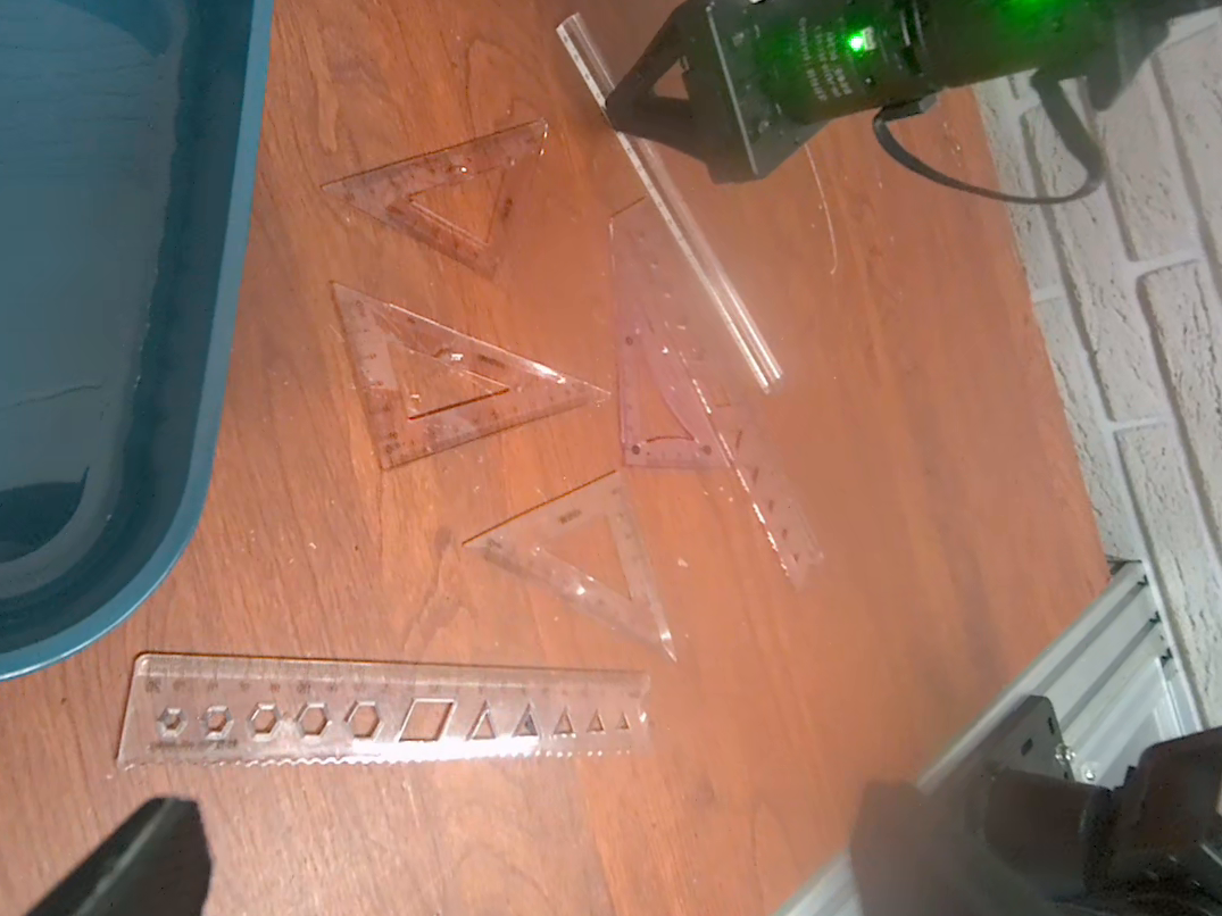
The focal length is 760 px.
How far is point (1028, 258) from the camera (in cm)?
64.3
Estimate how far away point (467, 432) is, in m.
0.315
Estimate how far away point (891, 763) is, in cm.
42.1
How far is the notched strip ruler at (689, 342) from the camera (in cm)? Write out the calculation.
True span ≈ 20.7 cm
Endpoints: (622, 211), (809, 576)
Apparent span = √((809 - 622)² + (576 - 211)²) = 410 px
Distance from the camera = focal length × true span / apparent span = 760 × 20.7 / 410 = 38.4 cm
